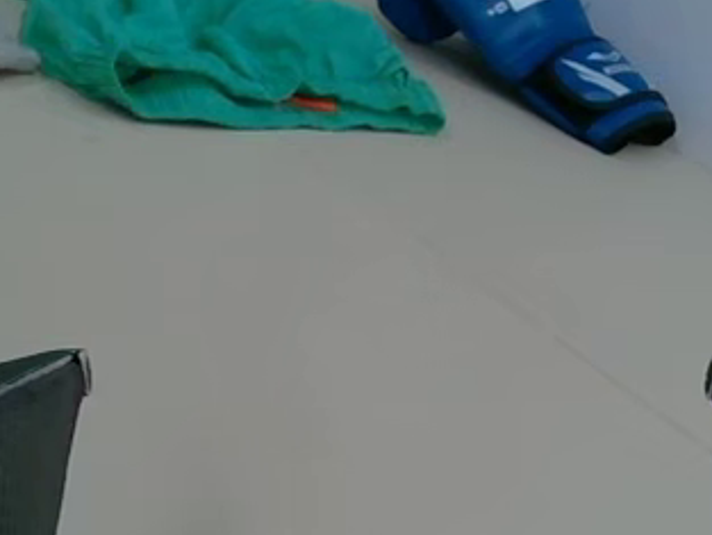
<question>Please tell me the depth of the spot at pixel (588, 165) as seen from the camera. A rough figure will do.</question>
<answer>0.64 m.</answer>
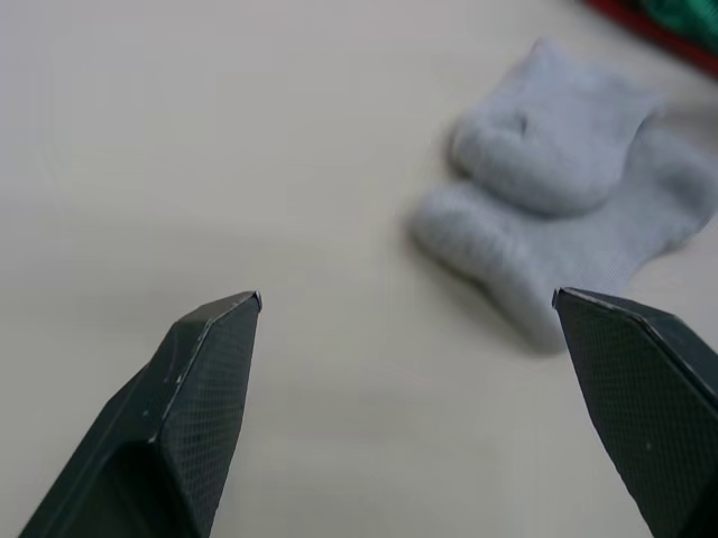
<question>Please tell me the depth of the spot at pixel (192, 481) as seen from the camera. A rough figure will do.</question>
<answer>0.06 m.</answer>
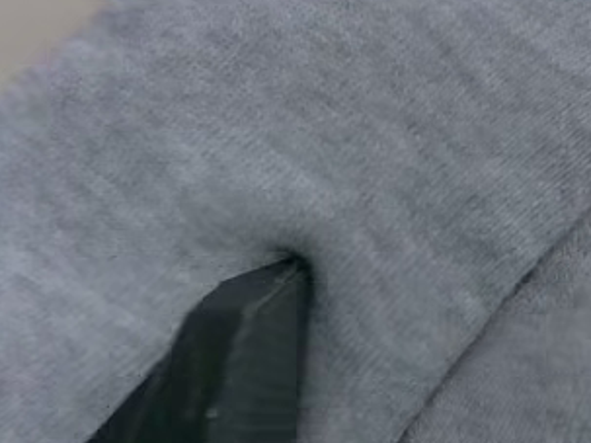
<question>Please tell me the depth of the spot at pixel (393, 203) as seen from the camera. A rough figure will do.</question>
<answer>0.09 m.</answer>
